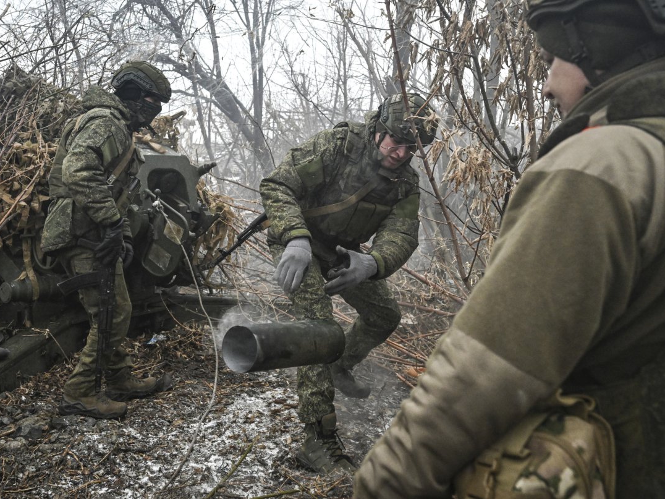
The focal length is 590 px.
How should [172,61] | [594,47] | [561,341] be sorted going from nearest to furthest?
[561,341]
[594,47]
[172,61]

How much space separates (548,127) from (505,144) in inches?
19.2

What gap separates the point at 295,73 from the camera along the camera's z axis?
42.4 feet

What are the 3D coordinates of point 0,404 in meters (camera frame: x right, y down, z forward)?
(-2.43, 1.13, 4.25)

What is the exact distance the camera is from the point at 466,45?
12.9ft

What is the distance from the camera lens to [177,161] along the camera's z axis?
5886mm

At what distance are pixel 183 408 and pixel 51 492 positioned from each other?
1349 mm

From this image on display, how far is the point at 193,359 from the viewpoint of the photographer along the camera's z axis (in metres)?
5.71

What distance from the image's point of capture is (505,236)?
1.17 metres

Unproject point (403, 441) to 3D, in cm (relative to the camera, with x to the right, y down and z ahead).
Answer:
(14, 38, 117)

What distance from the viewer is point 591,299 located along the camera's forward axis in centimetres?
105

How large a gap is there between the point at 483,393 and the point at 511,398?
1.9 inches

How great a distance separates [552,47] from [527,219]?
60 cm

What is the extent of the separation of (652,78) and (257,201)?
450 cm

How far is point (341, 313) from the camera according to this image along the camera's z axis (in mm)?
6002

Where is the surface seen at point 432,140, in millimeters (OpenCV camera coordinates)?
(703, -762, 4125)

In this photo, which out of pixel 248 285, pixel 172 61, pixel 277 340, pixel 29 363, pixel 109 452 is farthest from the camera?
pixel 172 61

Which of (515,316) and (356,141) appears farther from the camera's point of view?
(356,141)

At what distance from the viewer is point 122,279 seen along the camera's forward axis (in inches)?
176

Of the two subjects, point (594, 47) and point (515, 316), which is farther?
point (594, 47)

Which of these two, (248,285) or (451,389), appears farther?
(248,285)

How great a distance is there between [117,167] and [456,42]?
2671 mm

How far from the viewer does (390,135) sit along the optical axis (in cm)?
396
